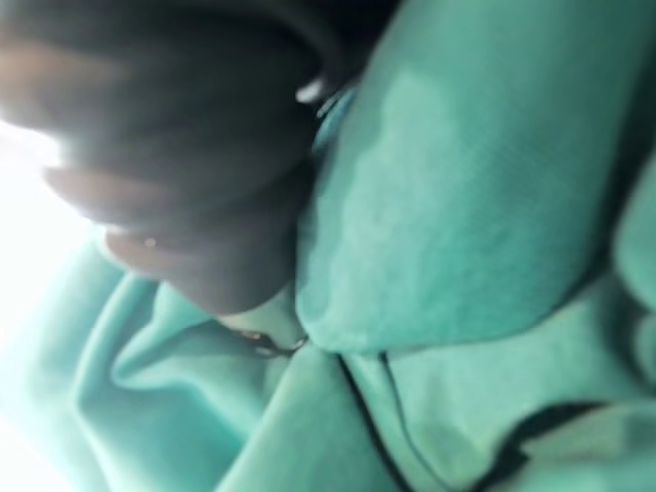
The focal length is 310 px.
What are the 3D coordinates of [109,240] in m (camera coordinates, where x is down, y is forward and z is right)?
(-0.004, 0.075, -0.051)

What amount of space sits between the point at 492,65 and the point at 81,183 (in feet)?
0.248

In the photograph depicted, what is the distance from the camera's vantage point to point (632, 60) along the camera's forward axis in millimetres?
44

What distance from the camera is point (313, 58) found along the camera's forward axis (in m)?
0.065

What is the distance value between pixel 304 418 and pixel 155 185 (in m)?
0.059

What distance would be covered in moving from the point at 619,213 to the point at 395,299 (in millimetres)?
41

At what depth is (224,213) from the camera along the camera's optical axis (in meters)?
0.067

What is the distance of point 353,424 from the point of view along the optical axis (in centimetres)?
7.1

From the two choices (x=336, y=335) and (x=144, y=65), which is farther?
(x=336, y=335)

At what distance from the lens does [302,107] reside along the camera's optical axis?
6.9 cm

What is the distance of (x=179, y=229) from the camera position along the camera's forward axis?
6.8 centimetres

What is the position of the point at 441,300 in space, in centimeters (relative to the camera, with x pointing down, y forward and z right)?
(0.8, 6.0, 2.4)

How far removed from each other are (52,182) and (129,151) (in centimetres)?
2.0

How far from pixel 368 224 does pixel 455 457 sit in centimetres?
5.1

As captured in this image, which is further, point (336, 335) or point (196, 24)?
point (336, 335)

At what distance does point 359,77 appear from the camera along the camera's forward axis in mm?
69

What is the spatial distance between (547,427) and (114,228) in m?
0.097

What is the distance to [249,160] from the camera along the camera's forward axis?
6.4 centimetres

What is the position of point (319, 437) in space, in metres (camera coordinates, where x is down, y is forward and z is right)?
(0.039, 0.068, 0.000)

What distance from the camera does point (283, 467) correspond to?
0.071 meters
